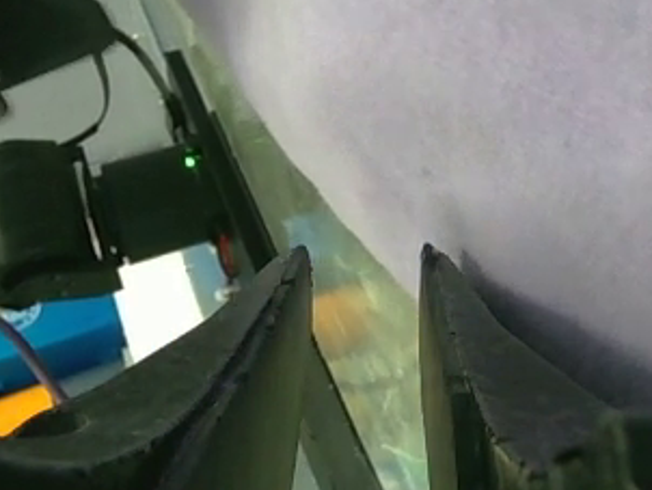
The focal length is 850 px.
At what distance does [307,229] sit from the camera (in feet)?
1.137

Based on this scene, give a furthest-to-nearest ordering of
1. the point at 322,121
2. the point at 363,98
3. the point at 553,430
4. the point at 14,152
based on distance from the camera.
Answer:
the point at 14,152 > the point at 322,121 > the point at 363,98 > the point at 553,430

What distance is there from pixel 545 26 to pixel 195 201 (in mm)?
419

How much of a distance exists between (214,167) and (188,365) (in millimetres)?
407

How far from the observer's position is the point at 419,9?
11.7cm

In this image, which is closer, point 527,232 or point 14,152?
point 527,232

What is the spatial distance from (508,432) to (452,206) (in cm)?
6.3

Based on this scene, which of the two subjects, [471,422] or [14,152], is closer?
[471,422]

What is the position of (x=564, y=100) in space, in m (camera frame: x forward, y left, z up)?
(0.093, -0.027, 0.016)

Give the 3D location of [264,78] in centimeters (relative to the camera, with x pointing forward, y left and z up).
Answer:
(20.5, 1.5, 4.0)

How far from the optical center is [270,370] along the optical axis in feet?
0.361

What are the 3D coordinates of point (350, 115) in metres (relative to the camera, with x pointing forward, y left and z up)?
(0.157, -0.005, 0.024)

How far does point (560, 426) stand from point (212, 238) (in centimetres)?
44.8

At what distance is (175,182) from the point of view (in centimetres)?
49.7

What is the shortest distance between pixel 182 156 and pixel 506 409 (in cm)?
44.3

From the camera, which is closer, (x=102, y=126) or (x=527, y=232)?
(x=527, y=232)

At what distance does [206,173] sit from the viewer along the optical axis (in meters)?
0.503

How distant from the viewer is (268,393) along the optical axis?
109mm

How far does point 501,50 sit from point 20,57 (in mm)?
186

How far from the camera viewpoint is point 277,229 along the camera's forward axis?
0.417 m

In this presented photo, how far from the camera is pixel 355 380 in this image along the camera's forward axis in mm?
341

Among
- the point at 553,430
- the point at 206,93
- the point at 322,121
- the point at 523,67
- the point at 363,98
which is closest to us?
the point at 553,430

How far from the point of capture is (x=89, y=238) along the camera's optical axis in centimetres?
48.1
